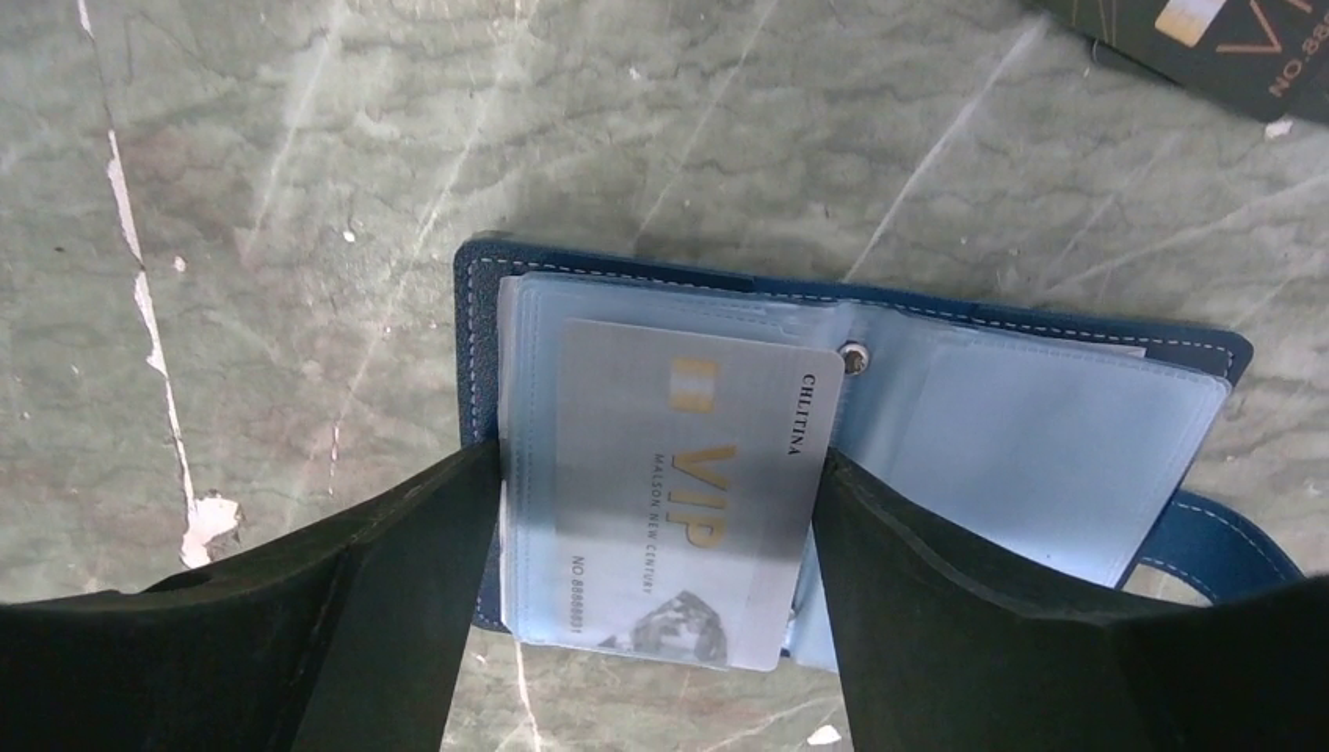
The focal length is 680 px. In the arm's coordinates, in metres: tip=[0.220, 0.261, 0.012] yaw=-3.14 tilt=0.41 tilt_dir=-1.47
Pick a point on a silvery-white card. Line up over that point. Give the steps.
Silvery-white card: at (695, 411)
Where the gripper would land: (650, 458)
Error right in the picture ≈ 0.010 m
Error up in the picture ≈ 0.018 m
Picture right, in the arm's axes = (cos(yaw), sin(yaw)) = (cos(-3.14), sin(-3.14)) = (-1.000, -0.002)
Picture up, in the arm's axes = (-sin(yaw), cos(yaw)) = (0.002, -1.000)
Move = error right * picture right + error up * picture up = 0.010 * (-1.000, -0.002) + 0.018 * (0.002, -1.000) = (-0.010, -0.018) m
Target = tip + move = (0.220, 0.261) + (-0.010, -0.018) = (0.210, 0.243) m
Distance to move = sqrt((-0.010)^2 + (-0.018)^2) = 0.021 m
Already lined up (within 0.02 m)? 0.021 >= 0.02, so no
